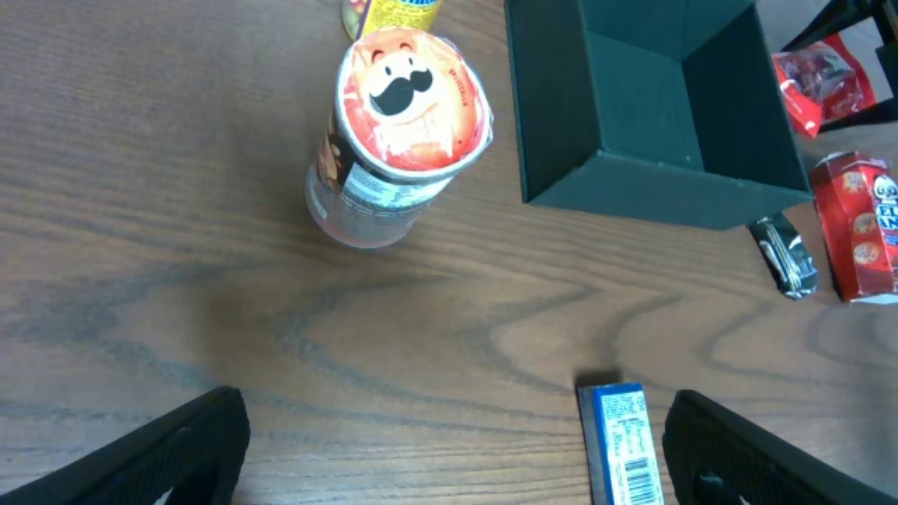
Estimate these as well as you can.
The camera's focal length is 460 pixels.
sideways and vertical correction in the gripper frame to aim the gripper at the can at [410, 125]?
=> Shift 1.7cm to the left and 3.5cm up.
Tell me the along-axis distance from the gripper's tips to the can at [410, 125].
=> 13.0cm in the pointing direction.
